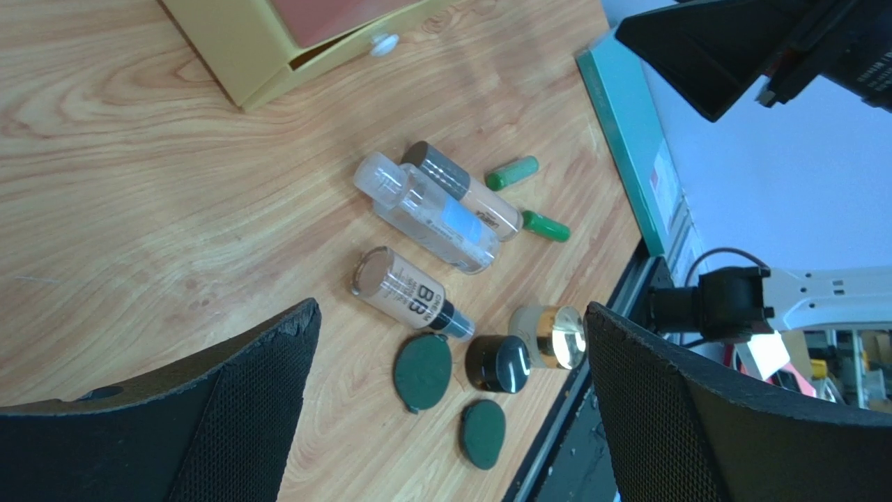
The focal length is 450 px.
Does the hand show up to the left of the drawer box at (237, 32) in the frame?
no
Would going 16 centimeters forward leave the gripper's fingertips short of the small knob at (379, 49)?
yes
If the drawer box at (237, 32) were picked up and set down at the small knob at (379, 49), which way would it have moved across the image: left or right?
right
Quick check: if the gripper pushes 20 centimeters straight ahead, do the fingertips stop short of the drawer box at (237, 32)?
no
